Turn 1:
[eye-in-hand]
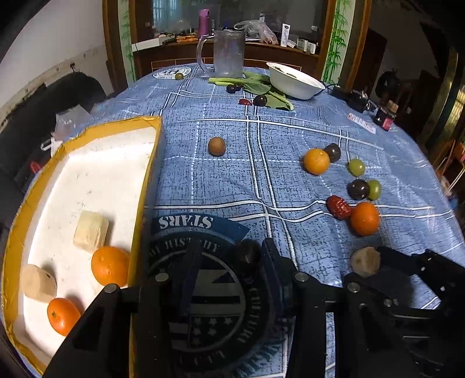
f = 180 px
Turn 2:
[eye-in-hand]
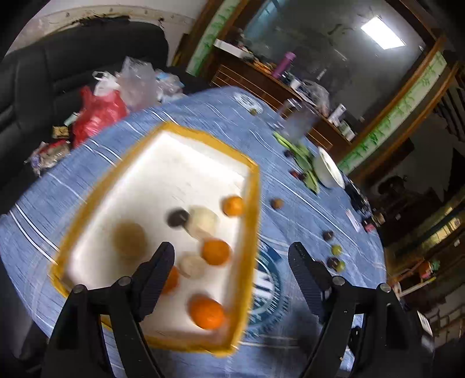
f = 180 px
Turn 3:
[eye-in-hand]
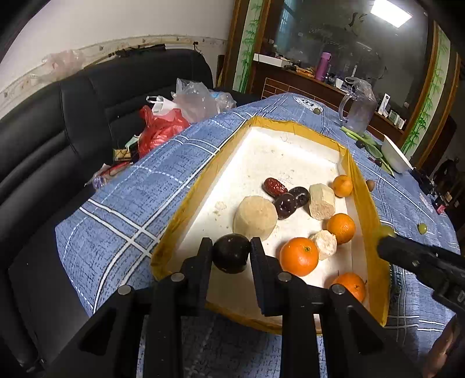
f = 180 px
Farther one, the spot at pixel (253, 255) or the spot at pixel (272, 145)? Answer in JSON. {"value": "spot at pixel (272, 145)"}
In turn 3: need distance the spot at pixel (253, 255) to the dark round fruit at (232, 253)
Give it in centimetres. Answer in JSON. {"value_cm": 1.7}
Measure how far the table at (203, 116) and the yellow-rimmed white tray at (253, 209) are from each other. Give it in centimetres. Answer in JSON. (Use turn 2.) {"value_cm": 25.8}
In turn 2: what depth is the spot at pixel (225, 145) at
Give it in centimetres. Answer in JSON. {"value_cm": 29.9}
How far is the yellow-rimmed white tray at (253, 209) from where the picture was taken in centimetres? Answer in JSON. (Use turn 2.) {"value_cm": 25.6}
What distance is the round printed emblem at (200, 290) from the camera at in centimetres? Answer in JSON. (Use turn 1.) {"value_cm": 12.1}
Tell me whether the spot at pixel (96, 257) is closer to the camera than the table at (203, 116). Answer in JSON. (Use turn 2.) {"value": true}
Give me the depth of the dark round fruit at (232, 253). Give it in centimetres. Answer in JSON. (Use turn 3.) {"value_cm": 11.1}
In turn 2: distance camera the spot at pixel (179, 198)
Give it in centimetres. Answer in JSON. {"value_cm": 24.5}
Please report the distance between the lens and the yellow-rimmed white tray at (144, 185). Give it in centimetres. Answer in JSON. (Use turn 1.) {"value_cm": 12.5}
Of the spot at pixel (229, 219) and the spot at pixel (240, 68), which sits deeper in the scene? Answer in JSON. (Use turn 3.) {"value": "spot at pixel (240, 68)"}
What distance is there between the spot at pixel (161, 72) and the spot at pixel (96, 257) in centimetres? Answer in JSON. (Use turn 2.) {"value_cm": 102.2}
